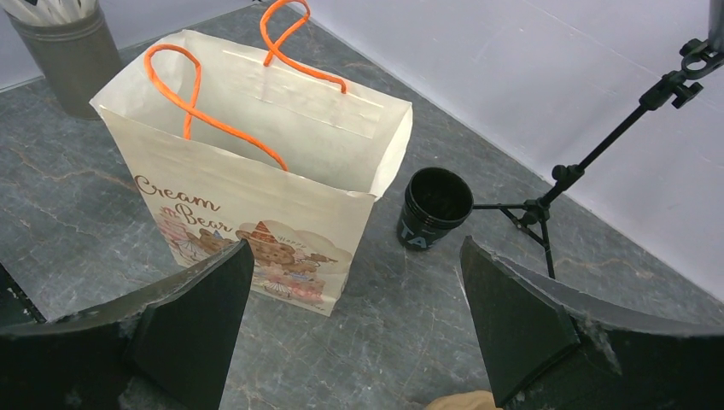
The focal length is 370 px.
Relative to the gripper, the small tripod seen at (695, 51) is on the right.
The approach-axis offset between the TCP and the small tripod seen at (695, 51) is 26.9 cm.
